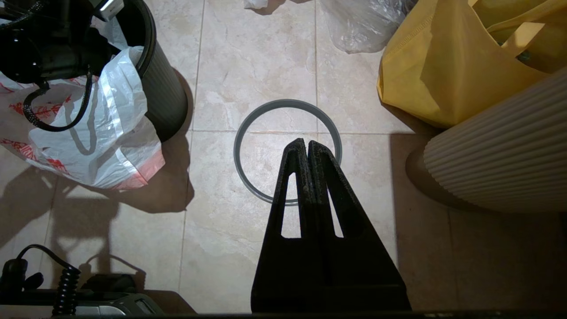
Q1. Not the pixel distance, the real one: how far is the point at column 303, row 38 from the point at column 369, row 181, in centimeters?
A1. 40.1 cm

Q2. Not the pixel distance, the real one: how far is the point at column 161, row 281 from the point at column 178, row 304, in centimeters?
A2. 6.1 cm

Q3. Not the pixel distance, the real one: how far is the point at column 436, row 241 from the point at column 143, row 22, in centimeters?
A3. 73.8 cm

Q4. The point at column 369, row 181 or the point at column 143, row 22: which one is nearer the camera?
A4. The point at column 143, row 22

